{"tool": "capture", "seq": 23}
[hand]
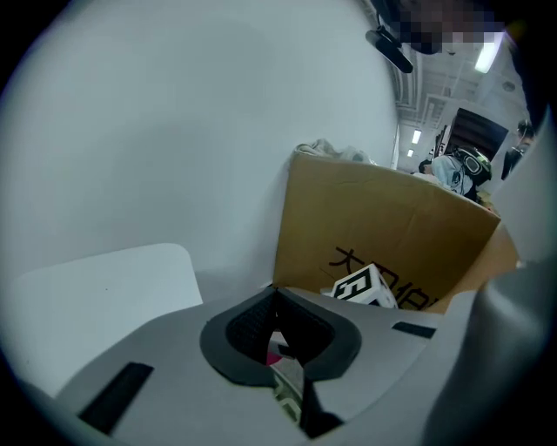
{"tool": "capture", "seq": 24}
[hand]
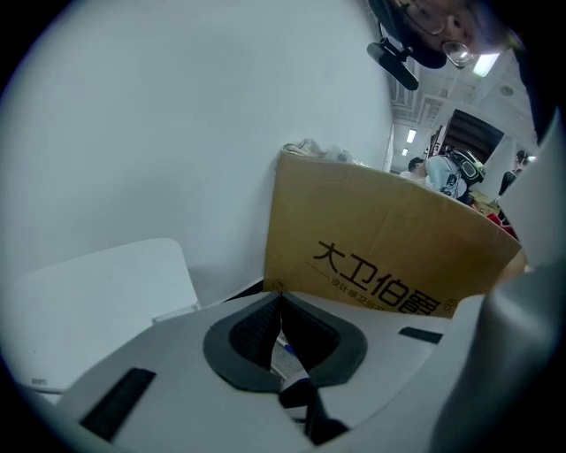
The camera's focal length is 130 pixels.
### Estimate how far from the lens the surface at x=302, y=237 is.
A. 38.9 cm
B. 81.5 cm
A. 38.9 cm

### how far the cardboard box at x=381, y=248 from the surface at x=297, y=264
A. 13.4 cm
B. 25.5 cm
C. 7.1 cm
B. 25.5 cm

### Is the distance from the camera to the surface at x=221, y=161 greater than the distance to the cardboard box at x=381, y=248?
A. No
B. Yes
B. Yes

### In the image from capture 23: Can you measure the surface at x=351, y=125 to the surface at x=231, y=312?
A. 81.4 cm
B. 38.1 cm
A. 81.4 cm

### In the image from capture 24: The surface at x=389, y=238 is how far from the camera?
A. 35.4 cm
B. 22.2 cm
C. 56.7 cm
B. 22.2 cm

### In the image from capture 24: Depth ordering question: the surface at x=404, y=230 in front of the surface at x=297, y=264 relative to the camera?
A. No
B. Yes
B. Yes

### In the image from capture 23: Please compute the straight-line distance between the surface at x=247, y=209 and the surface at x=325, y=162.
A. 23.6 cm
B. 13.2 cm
A. 23.6 cm

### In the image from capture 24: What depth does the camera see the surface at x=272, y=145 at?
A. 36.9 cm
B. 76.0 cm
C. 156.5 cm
A. 36.9 cm

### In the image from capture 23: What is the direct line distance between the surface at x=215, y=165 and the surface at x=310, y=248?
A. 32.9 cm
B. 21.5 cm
A. 32.9 cm

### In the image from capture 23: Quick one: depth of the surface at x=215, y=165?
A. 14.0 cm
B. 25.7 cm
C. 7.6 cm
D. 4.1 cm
B. 25.7 cm

